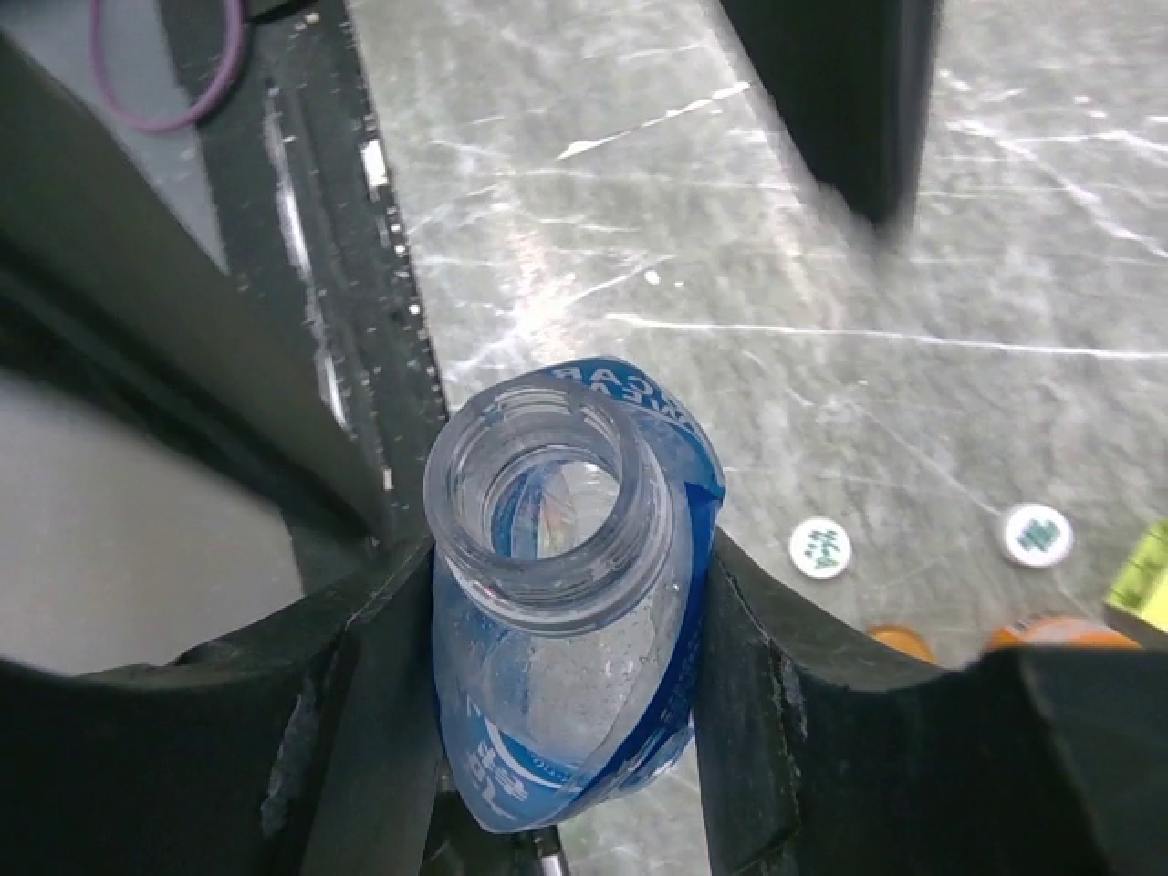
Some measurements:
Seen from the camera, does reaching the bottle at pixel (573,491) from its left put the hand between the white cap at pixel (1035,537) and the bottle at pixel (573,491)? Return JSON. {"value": "no"}
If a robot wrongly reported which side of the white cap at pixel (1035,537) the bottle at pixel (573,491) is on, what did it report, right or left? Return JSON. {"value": "right"}
